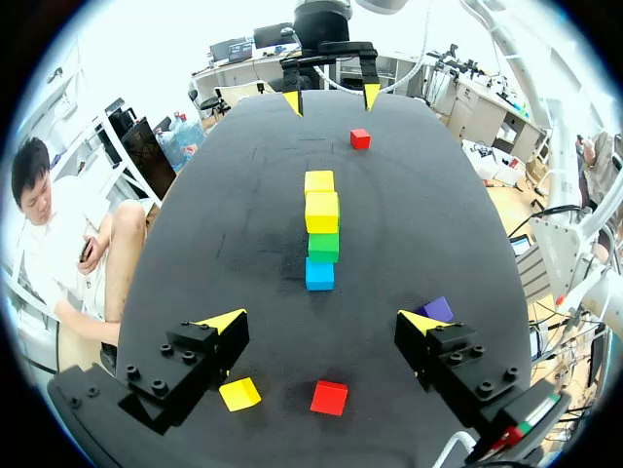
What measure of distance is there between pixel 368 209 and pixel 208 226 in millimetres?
253

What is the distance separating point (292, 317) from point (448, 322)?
0.195 m

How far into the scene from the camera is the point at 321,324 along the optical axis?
8.62 inches

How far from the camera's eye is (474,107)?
3.696ft

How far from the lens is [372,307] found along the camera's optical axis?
0.744 ft

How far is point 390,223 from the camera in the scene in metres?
0.288

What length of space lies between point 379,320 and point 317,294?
0.259 feet

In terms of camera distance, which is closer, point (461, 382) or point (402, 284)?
point (461, 382)

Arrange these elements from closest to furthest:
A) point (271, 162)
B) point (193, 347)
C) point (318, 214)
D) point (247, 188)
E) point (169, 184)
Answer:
1. point (193, 347)
2. point (318, 214)
3. point (247, 188)
4. point (271, 162)
5. point (169, 184)

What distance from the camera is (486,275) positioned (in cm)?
23.6

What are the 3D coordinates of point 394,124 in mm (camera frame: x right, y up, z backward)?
(191, 295, -448)

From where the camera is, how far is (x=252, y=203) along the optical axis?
315mm

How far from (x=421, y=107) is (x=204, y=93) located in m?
2.899

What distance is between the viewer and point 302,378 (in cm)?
18.6

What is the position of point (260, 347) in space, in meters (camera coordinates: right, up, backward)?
(-0.069, -0.125, -0.204)

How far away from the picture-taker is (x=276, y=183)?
33.6 centimetres

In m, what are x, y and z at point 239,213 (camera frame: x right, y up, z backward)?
(-0.128, 0.040, -0.305)

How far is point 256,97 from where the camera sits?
0.600 meters

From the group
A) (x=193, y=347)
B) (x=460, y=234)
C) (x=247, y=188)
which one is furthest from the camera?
(x=247, y=188)

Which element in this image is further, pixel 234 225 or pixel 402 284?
pixel 234 225

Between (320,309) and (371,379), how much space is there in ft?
0.337

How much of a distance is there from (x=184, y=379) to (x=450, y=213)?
1.237 ft

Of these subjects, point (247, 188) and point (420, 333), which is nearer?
point (420, 333)
